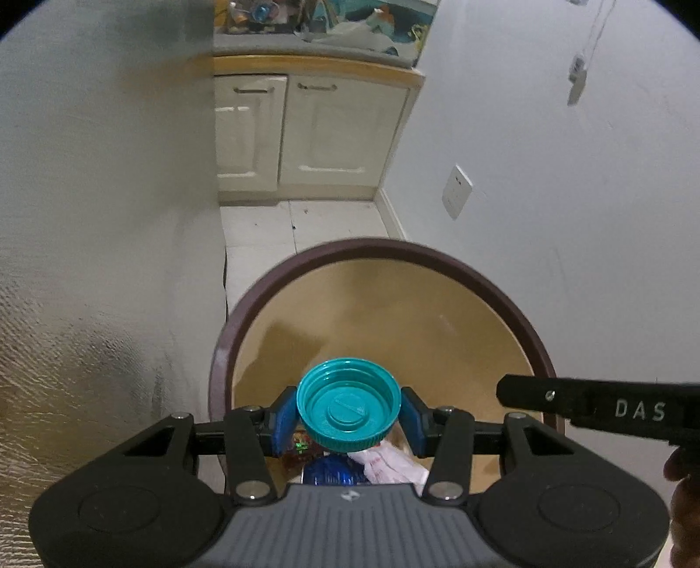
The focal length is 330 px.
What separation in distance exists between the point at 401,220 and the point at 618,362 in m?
0.759

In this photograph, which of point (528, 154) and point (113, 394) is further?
point (528, 154)

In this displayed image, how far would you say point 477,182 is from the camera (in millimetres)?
614

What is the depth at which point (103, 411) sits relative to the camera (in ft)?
0.584

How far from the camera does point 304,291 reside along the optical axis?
24.5 centimetres

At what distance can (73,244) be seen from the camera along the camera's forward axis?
5.84 inches

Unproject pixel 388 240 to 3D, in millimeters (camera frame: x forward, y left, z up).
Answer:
(257, -31, 62)

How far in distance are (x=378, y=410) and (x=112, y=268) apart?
230 mm

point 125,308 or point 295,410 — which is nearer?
point 295,410

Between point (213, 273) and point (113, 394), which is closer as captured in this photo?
point (113, 394)

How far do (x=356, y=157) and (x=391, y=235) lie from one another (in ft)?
0.922

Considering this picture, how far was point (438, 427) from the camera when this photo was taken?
10.5 centimetres

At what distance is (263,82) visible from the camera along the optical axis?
65.7 cm

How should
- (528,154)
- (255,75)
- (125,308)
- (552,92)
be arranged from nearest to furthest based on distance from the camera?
(125,308) → (552,92) → (528,154) → (255,75)

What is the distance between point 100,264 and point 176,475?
211 millimetres

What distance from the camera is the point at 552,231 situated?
451 mm

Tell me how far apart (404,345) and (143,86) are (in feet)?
1.297

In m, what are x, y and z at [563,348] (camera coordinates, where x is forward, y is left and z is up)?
(0.451, -0.350, -0.050)

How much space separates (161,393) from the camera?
305mm

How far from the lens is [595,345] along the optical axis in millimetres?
387

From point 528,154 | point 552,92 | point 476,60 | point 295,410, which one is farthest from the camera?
point 476,60

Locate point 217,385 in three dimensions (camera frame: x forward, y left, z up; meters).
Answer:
(0.166, 0.072, -0.037)

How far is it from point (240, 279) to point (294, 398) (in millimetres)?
776
